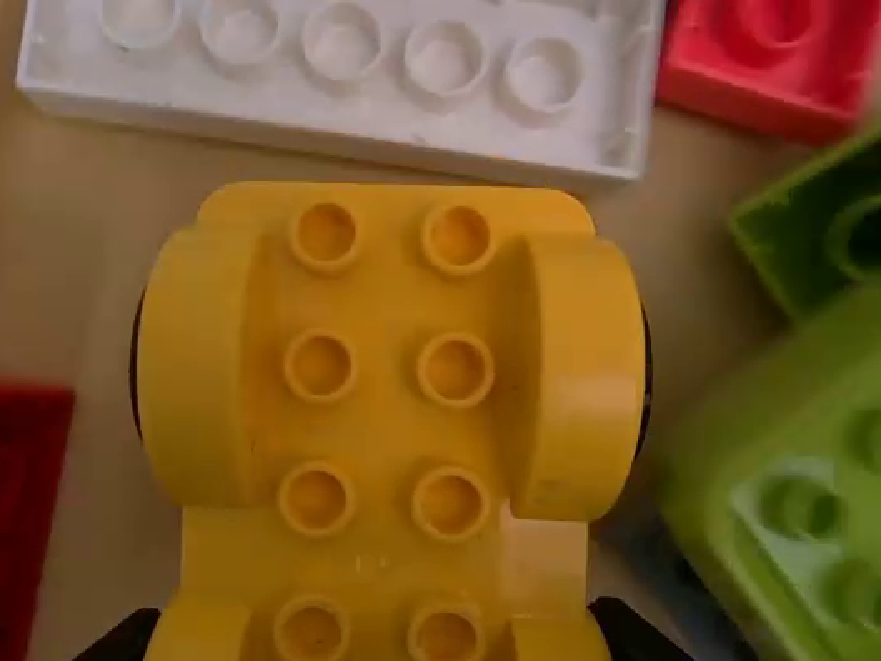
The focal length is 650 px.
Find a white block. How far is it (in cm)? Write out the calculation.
Location: (497, 90)
Opposite edges: (25, 92), (652, 92)
Apparent span = 652 - 25 = 627 px
Physical span ≈ 10.2 cm
Depth = focal length · physical span / apparent span = 650 · 10.2 / 627 = 10.6 cm
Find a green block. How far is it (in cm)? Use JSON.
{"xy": [815, 232], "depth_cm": 10.3}
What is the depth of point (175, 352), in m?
0.068
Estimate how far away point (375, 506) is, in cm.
7.9
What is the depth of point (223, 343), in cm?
6.8
